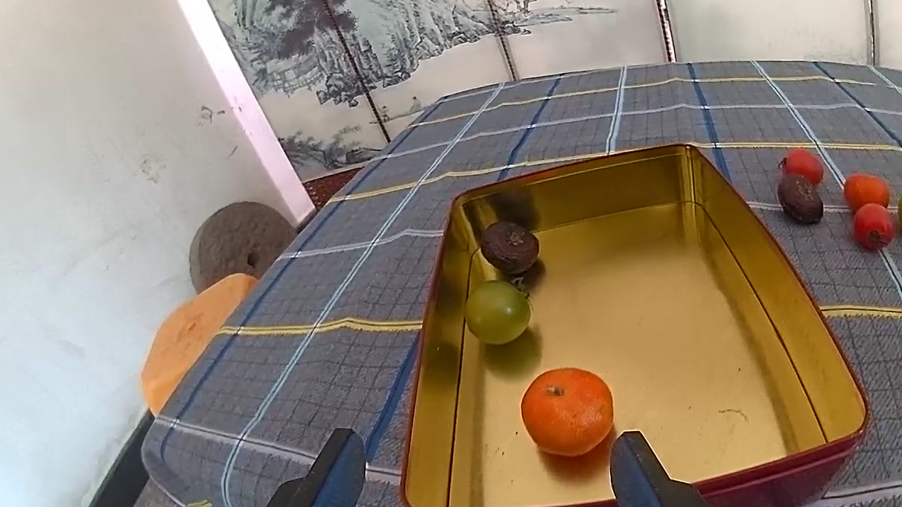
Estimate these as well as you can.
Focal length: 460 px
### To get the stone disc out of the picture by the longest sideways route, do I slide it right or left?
Right.

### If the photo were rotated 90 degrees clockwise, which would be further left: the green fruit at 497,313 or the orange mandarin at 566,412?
The orange mandarin.

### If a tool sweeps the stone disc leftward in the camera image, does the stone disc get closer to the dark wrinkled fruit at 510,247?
No.

